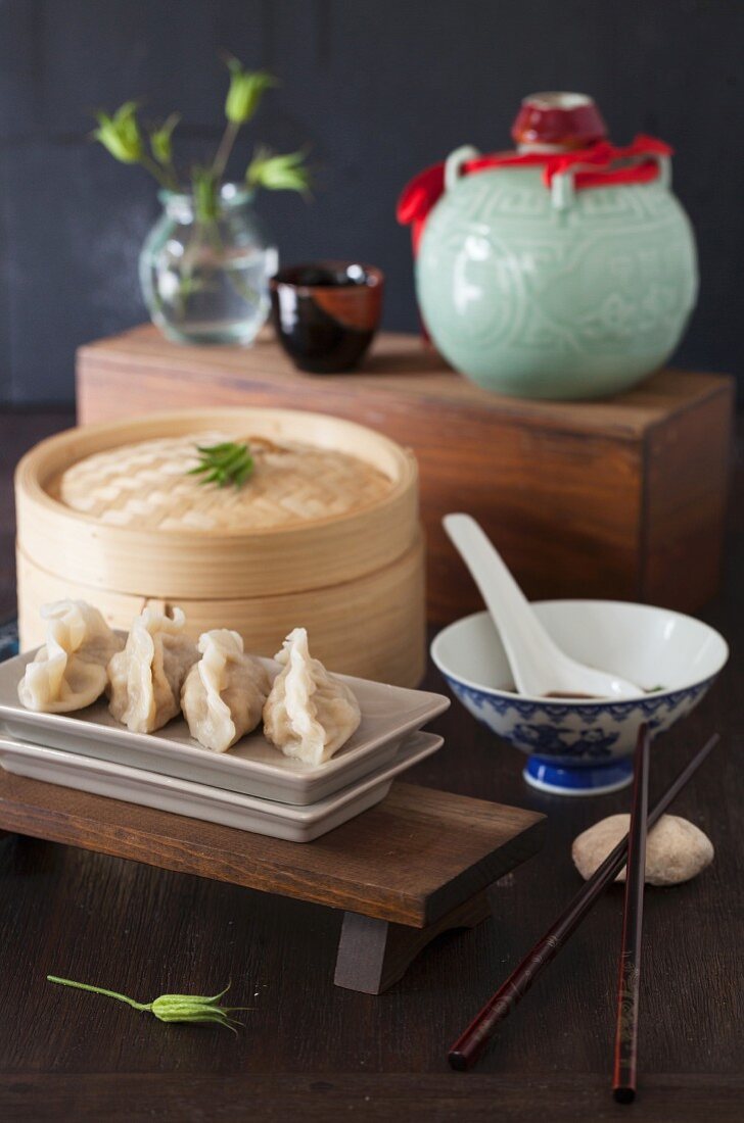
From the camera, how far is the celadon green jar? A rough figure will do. 1.25 metres.
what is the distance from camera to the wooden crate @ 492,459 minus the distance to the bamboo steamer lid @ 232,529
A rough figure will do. 0.18 metres.
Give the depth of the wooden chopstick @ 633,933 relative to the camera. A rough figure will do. 0.93 metres.
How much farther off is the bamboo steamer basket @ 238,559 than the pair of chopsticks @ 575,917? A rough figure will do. 0.15 metres.
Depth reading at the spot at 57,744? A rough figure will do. 0.98 metres.
